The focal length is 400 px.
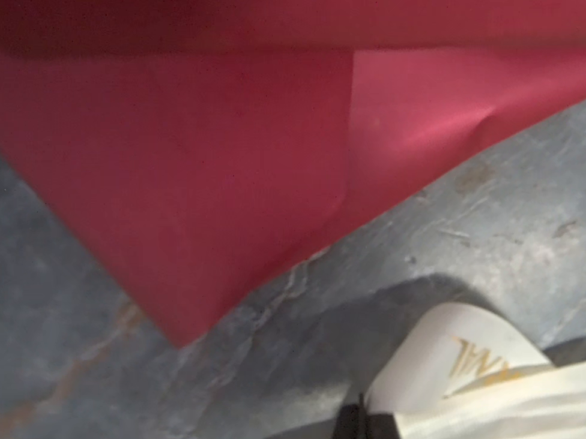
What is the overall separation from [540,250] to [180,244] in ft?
0.292

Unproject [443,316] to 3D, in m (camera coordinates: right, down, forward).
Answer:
(0.040, 0.024, 0.104)

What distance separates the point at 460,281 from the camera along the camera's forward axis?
0.339 ft

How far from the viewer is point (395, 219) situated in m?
0.101

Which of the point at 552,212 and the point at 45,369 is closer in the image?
the point at 552,212

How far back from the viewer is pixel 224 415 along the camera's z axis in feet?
0.386

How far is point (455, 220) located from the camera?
0.327 ft

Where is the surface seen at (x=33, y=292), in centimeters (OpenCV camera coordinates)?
(-6.3, 1.6, 11.4)

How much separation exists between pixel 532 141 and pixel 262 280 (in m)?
0.074

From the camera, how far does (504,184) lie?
97 millimetres

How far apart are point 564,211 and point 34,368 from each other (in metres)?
0.143

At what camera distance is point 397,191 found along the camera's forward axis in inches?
3.64

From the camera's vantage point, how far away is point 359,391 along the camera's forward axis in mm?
113

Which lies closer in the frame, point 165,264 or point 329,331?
point 165,264

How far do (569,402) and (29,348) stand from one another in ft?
0.474

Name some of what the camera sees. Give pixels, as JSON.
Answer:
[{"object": "red paper", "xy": [210, 60]}]

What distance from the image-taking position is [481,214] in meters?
0.099
